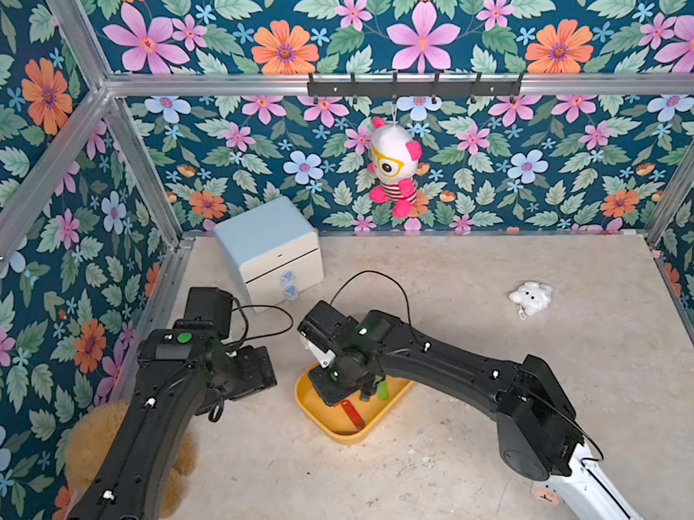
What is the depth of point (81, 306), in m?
0.93
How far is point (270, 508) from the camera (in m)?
0.84
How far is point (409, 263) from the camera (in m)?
1.17
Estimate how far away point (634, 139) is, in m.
1.06
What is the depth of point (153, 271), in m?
1.20
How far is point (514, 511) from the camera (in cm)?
83.1
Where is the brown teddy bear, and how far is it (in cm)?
(92, 434), 70.1 cm
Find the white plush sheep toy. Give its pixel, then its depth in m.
(532, 298), 1.063 m
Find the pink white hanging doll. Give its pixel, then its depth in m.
(395, 154), 0.981 m
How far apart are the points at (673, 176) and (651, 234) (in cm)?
15.9
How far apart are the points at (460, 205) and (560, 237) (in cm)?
26.3
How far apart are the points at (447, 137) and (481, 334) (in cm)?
42.6
